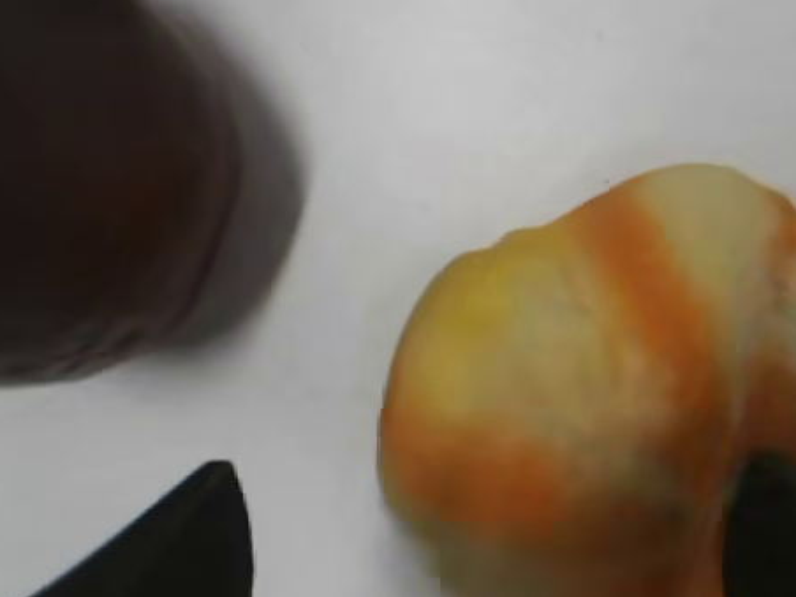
**whats the distance to the croissant at pixel (640, 435) from the gripper fingers
Give it in metres. Leave out the unit.**
0.032

